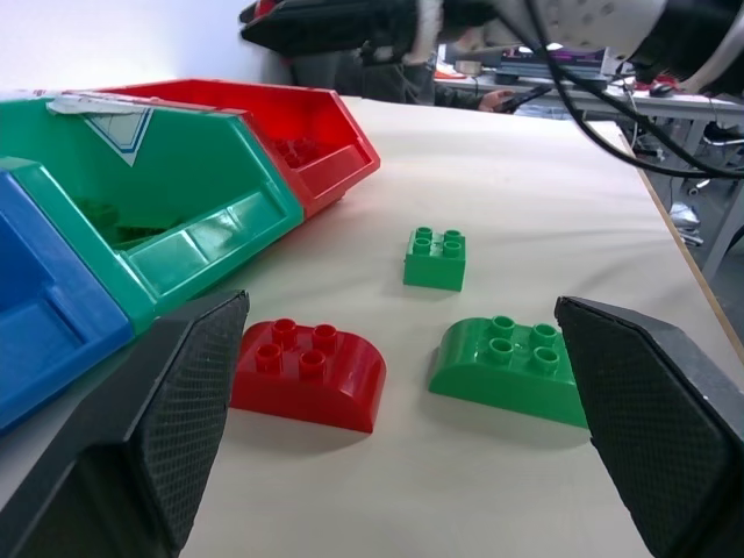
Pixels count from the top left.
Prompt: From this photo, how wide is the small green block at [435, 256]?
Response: 3.2 centimeters

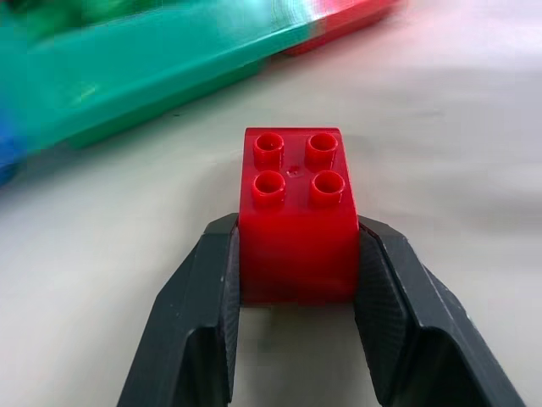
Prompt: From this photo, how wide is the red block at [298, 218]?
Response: 3.1 centimeters

